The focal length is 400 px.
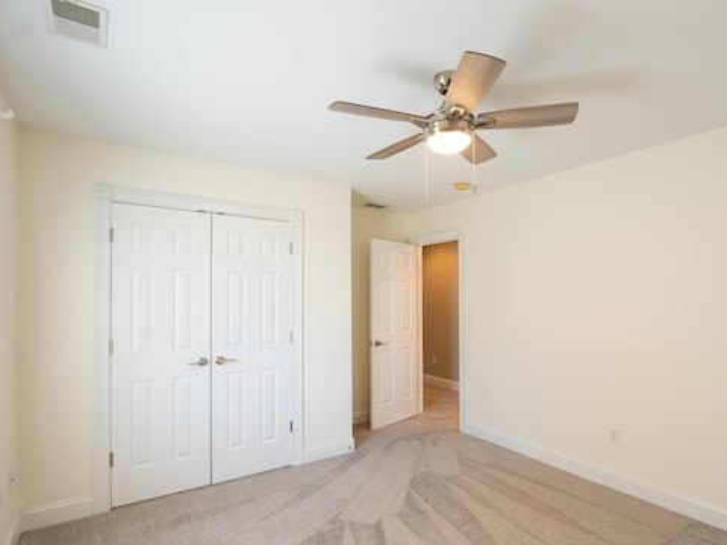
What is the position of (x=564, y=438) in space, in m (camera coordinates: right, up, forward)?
(1.66, -1.37, 3.14)

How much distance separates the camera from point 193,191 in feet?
10.1

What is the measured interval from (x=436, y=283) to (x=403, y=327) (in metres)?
1.91

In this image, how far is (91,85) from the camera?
2.07 meters

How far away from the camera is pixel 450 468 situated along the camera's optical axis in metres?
3.21

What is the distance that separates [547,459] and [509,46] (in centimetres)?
314

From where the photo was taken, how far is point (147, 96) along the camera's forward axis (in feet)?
7.07

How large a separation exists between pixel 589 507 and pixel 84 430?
3368 mm

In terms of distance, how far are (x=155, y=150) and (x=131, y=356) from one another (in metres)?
1.45

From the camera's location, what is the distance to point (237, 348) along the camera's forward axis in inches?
128

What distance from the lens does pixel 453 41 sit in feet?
5.18

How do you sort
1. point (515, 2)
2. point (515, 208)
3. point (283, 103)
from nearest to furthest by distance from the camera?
point (515, 2)
point (283, 103)
point (515, 208)

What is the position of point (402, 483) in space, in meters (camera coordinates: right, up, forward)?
(0.30, -1.60, 2.98)

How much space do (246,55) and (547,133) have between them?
5.93 feet

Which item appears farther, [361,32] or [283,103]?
[283,103]

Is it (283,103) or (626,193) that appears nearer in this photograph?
(283,103)

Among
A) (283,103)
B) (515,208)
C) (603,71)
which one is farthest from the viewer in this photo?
(515,208)

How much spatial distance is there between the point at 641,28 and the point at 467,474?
10.0 ft

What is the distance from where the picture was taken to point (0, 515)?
2196 mm

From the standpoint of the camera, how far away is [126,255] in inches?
113

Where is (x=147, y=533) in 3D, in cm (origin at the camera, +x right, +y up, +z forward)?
(-128, -157, 250)

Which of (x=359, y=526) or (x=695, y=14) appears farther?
(x=359, y=526)

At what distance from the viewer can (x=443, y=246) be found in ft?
20.3
